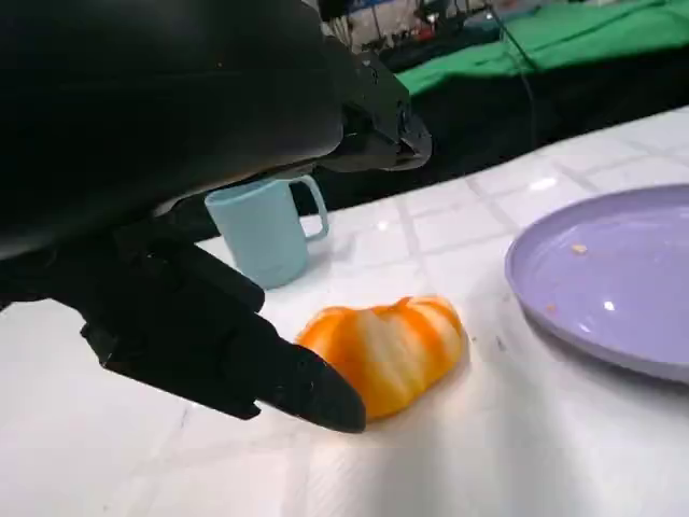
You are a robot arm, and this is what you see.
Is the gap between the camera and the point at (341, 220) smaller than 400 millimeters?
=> No
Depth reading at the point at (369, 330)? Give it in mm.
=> 234
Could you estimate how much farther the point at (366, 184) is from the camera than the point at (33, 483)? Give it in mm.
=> 460
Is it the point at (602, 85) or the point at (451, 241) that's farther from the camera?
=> point at (602, 85)
